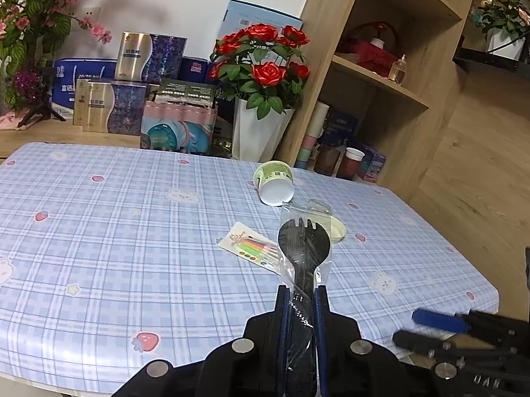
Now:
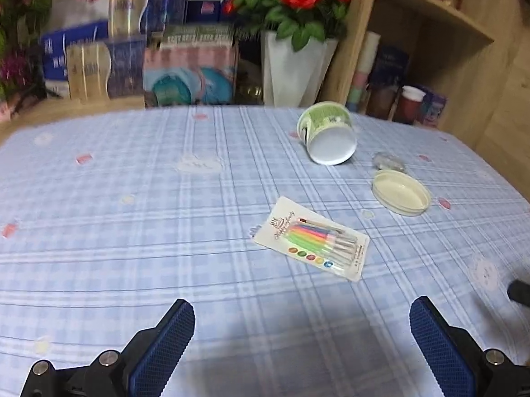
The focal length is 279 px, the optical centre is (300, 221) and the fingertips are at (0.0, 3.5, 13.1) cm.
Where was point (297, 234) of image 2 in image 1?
[245, 244]
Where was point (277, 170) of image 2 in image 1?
[236, 206]
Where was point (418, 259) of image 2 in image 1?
[329, 268]
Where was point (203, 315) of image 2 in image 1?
[184, 281]
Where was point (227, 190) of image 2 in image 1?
[202, 215]
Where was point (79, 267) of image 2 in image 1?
[102, 247]
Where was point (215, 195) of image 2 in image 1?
[194, 217]
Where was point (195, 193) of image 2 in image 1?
[180, 214]
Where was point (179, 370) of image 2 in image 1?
[167, 306]
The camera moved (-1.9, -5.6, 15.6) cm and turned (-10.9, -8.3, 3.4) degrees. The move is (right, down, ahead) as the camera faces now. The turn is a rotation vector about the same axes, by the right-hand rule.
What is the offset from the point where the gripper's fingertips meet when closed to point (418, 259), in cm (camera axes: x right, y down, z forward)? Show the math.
In image 1: (329, 268)
Lens distortion: too large to triangulate
Depth by eye ≈ 29.5 cm
Right of the camera ≈ 13.4 cm
Down from the camera ≈ 4.3 cm
Offset = (right, down, depth) − fingertips = (13.4, 4.3, 29.5) − (0.0, 3.5, 13.1) = (13.4, 0.8, 16.4) cm
Is that point where the fingertips would close? no
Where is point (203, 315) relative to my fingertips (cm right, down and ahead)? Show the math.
In image 1: (184, 281)
Lens distortion: noticeable, but triangulation still works here
Corrected for the turn = (184, 281) rotated by (10.9, 8.3, -3.4) degrees = (233, 231)
Disparity in y = 231 − 315 = -84 px
Pixels from centre = 231 − 221 = 10 px
Depth = (focal length × move down − pixels from centre × move ahead) ÷ disparity = (279 × (-5.6) − 10 × 15.6) ÷ (-84) = (-1562.4 − 156) ÷ (-84) = -1718.4 ÷ (-84) = 20.5 cm
Right of the camera ≈ -7.8 cm
Down from the camera ≈ 7.6 cm
Offset = (right, down, depth) − fingertips = (-7.8, 7.6, 20.5) − (0.0, 3.5, 13.1) = (-7.8, 4.1, 7.4) cm
Is that point where the fingertips would close? no
